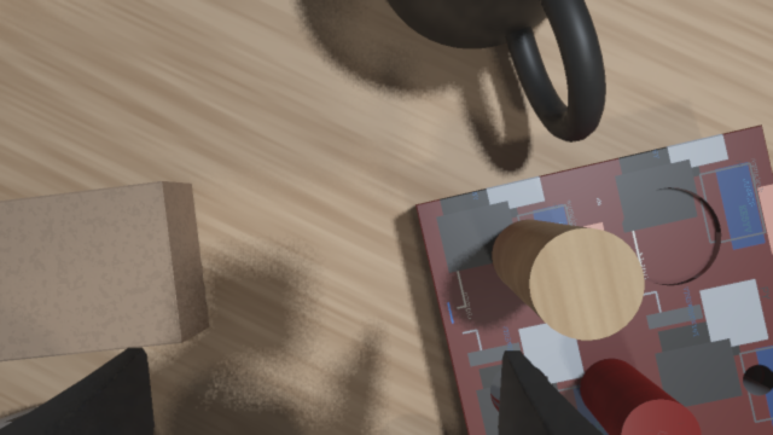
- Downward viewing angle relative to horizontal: 86 degrees
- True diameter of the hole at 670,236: 3.2 centimetres
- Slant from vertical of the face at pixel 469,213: 90 degrees
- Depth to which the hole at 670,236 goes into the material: 0.3 centimetres
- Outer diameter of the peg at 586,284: 2.4 centimetres
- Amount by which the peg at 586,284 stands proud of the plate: 6.5 centimetres
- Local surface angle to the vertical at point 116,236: 90 degrees
